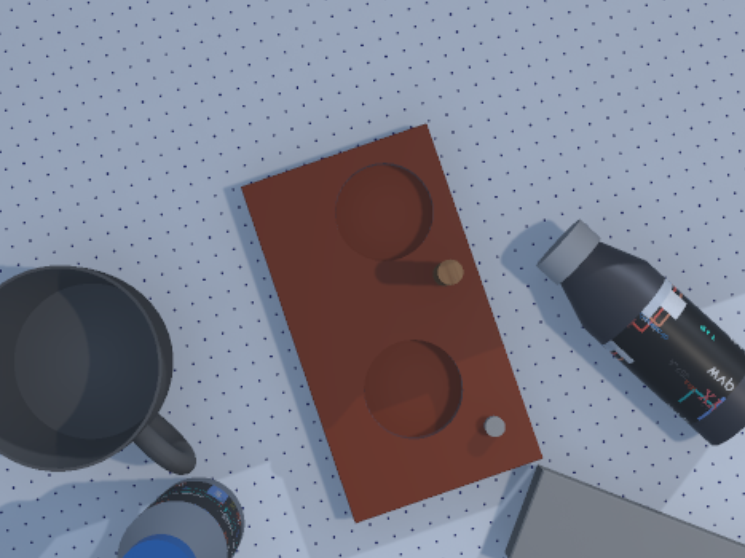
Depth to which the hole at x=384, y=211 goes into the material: 0.9 cm
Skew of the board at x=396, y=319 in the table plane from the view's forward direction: 21 deg
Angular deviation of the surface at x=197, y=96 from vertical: 90 deg
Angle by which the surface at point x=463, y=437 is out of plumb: 90 deg
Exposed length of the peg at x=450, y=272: 4.7 cm
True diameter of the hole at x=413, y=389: 4.6 cm
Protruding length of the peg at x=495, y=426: 0.7 cm
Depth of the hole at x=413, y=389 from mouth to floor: 1.1 cm
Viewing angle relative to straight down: 1 deg
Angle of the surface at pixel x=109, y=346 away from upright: 90 deg
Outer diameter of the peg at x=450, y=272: 1.1 cm
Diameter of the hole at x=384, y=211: 4.6 cm
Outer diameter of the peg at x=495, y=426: 0.9 cm
